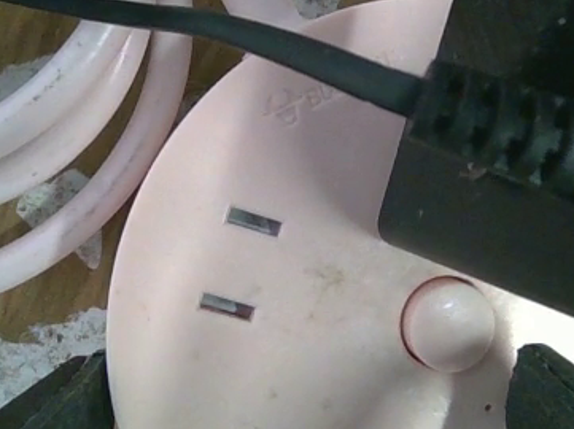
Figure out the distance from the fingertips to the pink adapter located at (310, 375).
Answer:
6 millimeters
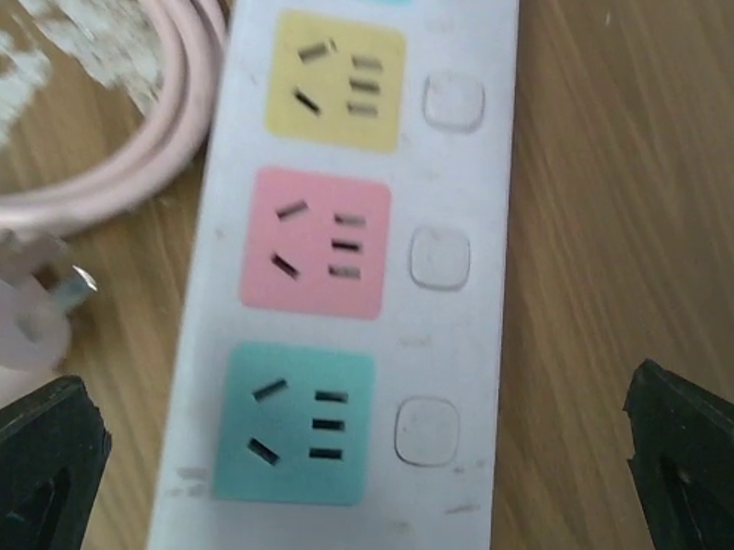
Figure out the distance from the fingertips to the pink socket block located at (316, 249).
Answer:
51 millimeters
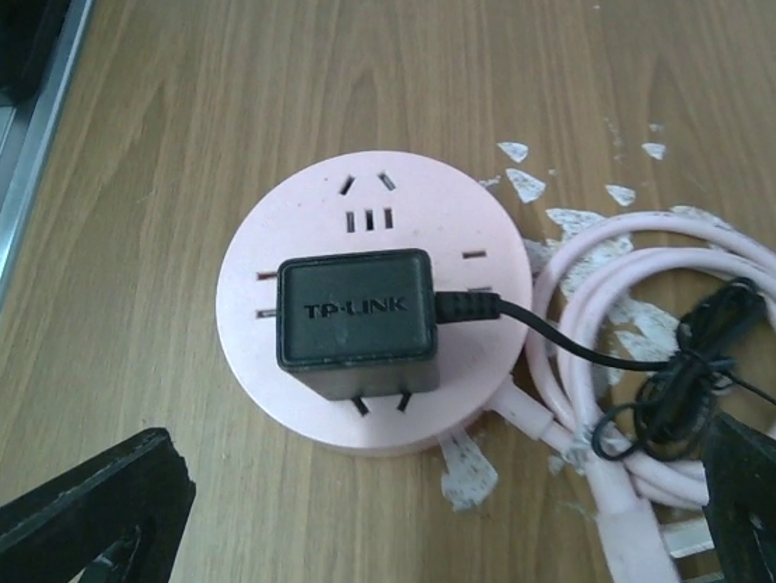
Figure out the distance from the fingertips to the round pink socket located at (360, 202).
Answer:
109 millimeters
